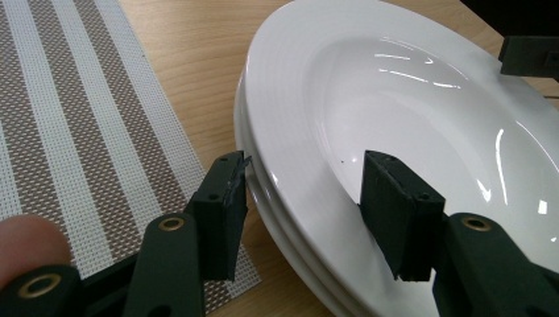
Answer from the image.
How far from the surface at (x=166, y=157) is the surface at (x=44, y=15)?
Just about 11.6 centimetres.

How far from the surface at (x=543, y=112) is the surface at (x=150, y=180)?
Just about 24.0 centimetres.

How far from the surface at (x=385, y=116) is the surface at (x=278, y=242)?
Just about 12.6 centimetres.

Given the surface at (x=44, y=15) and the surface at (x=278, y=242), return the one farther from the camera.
The surface at (x=44, y=15), by depth.

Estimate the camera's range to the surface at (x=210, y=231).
The surface at (x=210, y=231) sits about 7.1 centimetres away.

